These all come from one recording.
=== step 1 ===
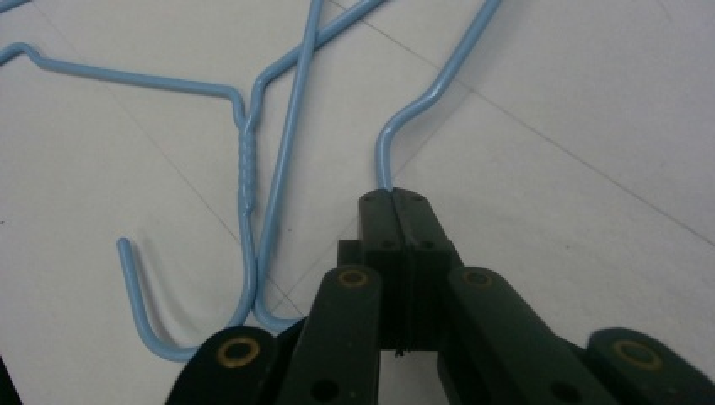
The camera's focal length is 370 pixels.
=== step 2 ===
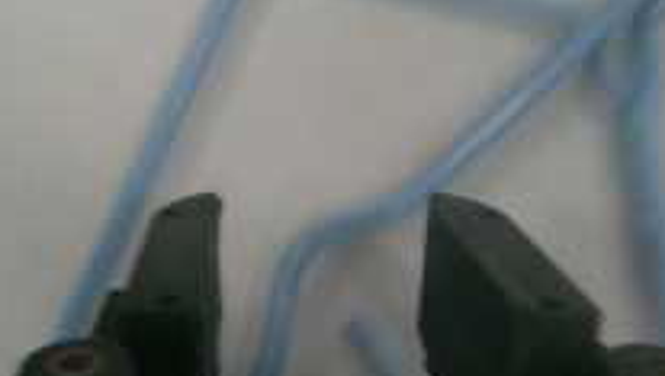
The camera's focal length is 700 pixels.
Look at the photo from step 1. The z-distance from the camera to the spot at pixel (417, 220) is 0.083 metres.
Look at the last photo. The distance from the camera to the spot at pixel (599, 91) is 0.147 metres.
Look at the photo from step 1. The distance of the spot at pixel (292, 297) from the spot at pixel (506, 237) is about 0.071 metres.
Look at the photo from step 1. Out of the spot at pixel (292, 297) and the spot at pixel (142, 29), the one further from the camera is the spot at pixel (142, 29).
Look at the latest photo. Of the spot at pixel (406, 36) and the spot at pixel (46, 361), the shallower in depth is the spot at pixel (46, 361).
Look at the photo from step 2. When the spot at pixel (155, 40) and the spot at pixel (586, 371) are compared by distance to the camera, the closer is the spot at pixel (586, 371).
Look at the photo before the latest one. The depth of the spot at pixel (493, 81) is 0.119 metres.
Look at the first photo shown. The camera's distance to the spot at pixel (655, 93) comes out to 0.105 metres.
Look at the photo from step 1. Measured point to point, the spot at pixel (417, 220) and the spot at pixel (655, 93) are 0.083 metres apart.
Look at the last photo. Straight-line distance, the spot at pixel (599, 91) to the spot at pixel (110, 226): 0.105 metres.
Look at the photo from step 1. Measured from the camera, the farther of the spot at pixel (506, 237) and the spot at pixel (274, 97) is the spot at pixel (274, 97).
